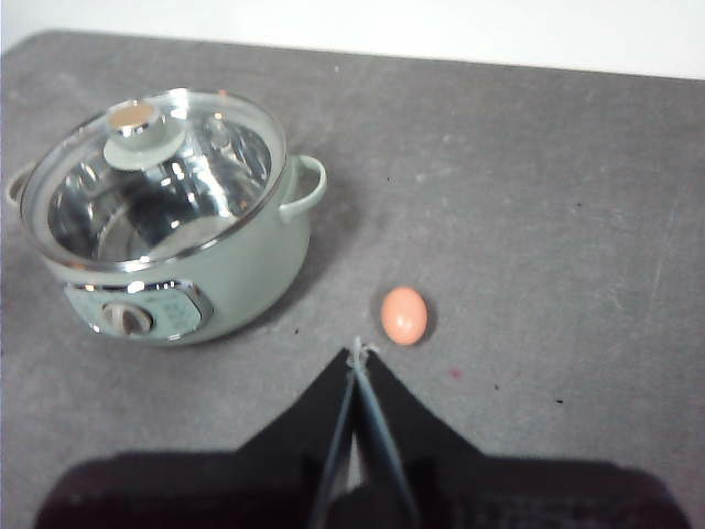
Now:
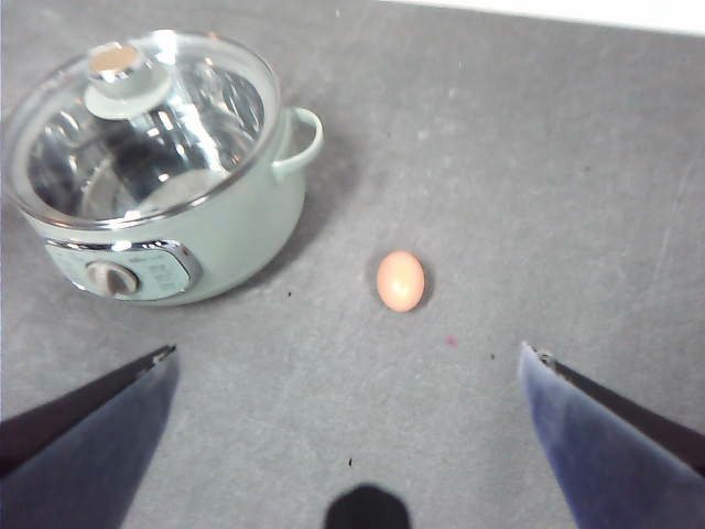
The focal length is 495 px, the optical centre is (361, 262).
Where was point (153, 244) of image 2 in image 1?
[167, 284]
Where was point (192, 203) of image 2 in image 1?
[203, 245]
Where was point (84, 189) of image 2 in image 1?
[100, 235]
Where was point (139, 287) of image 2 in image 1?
[153, 326]
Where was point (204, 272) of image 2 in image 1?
[215, 311]
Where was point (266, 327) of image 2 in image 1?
[274, 365]
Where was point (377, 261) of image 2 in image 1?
[381, 298]
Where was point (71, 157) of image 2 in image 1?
[89, 205]
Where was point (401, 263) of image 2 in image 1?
[404, 299]
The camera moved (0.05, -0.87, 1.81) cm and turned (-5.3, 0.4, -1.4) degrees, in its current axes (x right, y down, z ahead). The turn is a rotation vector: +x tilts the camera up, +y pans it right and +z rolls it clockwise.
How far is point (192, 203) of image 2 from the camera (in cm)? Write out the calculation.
Match in image 1: (203, 245)
Lens distortion: small
Without the rotation = (203, 245) rotated by (5.3, -0.4, 1.4) degrees = (199, 195)
Parallax in y = 195 - 203 = -8 px, too small to triangulate
Estimated depth ~ 36.9 cm
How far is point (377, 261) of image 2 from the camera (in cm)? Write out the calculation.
Match in image 1: (381, 298)
Lens distortion: small
Without the rotation = (381, 298) rotated by (5.3, -0.4, 1.4) degrees = (377, 253)
Parallax in y = 253 - 261 = -8 px, too small to triangulate
Estimated depth ~ 48.6 cm
